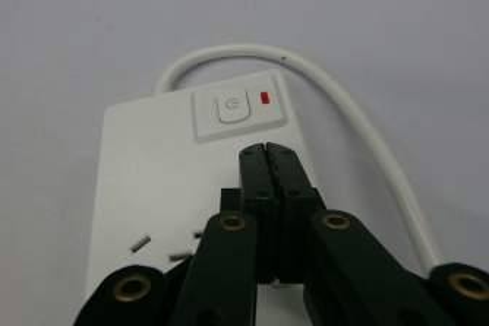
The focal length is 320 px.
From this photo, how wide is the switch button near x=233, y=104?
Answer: approximately 0.013 m
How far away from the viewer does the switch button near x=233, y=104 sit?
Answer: approximately 0.134 m
